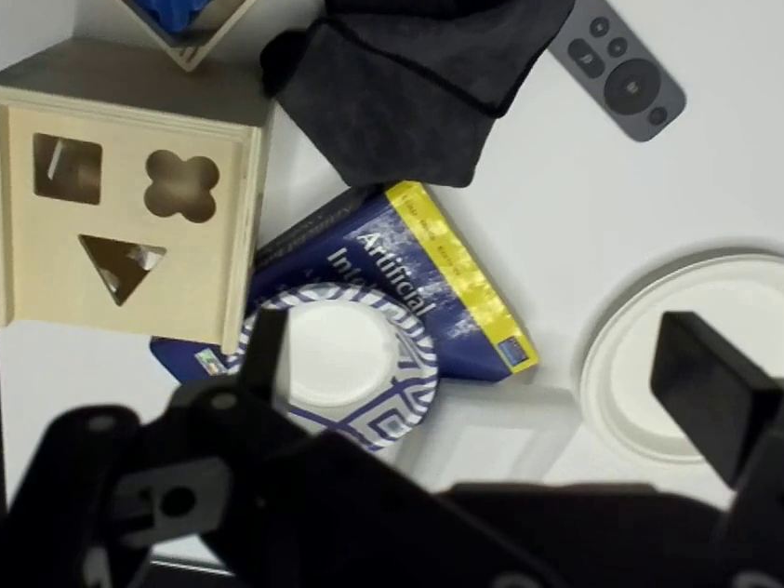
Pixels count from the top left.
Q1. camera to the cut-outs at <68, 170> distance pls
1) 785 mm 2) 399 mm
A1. 2) 399 mm

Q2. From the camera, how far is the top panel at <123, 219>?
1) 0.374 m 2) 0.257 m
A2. 1) 0.374 m

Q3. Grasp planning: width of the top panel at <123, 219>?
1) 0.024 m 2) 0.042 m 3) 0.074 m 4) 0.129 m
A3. 4) 0.129 m

